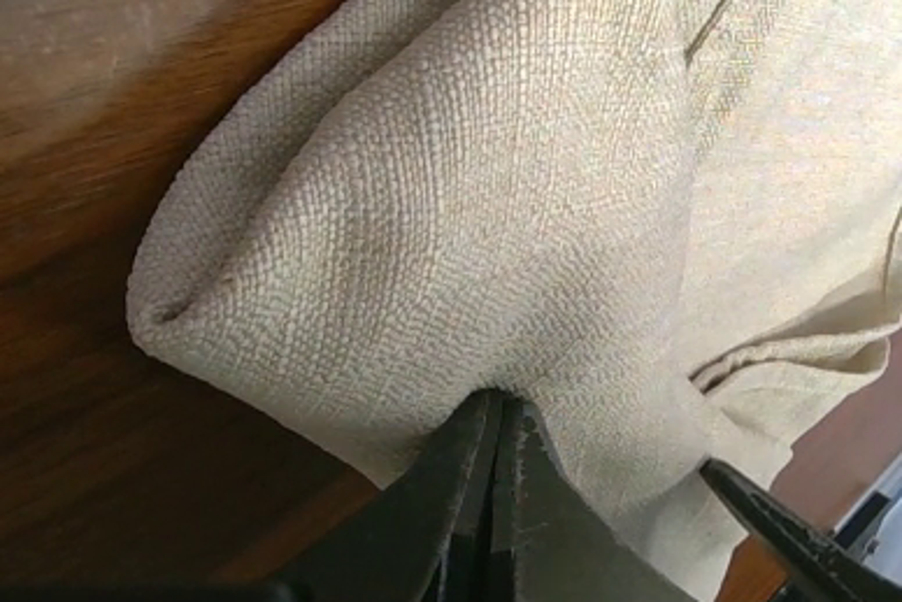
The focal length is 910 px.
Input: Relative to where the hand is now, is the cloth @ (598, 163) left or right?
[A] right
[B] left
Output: [A] right
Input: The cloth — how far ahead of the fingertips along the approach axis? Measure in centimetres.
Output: 1.3 cm
